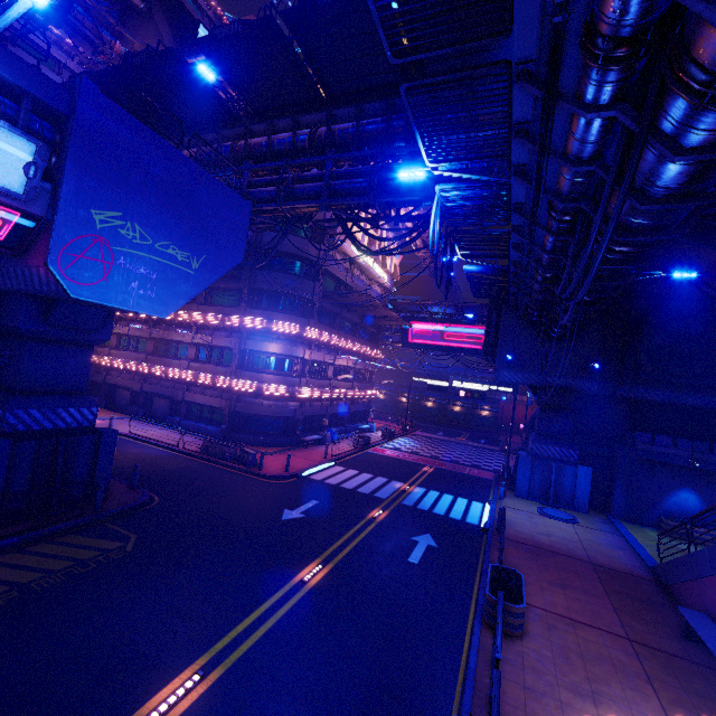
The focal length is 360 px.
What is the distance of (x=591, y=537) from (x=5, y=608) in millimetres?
21867

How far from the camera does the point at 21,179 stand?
30.0 ft

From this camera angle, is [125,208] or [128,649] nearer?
[128,649]

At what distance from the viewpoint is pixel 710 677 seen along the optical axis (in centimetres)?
900

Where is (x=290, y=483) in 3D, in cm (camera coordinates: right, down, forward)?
(-374, 695, 1977)

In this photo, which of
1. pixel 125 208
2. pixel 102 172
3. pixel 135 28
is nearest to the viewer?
pixel 102 172

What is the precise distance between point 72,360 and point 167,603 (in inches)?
377

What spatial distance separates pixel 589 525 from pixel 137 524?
852 inches

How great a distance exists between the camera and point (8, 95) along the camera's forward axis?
9609mm

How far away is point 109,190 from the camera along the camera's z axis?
11.1m

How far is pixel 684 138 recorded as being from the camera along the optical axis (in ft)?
17.5

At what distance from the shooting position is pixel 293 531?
14.1 metres

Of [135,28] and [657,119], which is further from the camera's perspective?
[135,28]

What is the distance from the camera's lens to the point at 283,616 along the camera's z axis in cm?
927

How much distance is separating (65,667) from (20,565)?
4.52 meters

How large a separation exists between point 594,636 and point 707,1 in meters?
13.4

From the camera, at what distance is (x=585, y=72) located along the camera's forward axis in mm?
5555

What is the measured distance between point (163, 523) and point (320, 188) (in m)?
15.8

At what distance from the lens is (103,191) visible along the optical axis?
10938 mm

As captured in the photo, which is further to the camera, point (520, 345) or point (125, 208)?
point (520, 345)

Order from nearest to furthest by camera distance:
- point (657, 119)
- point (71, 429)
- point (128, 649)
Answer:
point (657, 119)
point (128, 649)
point (71, 429)

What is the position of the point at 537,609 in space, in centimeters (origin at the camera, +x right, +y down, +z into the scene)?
(546, 763, 1088)

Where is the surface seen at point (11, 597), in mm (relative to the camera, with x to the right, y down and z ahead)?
(-8327, 5771, 8609)
